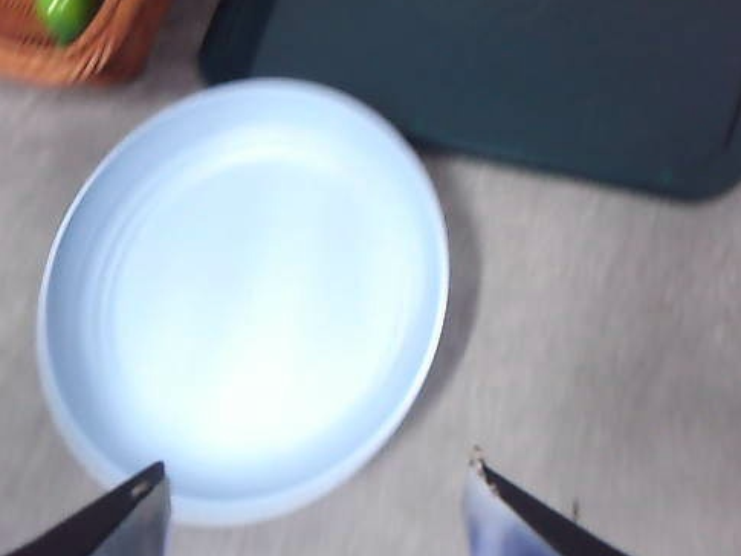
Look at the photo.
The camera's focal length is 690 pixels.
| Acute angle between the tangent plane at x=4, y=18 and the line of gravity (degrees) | 85 |
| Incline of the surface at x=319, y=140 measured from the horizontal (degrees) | 46 |
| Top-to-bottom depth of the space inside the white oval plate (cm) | 2 |
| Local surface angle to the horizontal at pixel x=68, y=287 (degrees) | 77 |
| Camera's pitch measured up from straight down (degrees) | 21 |
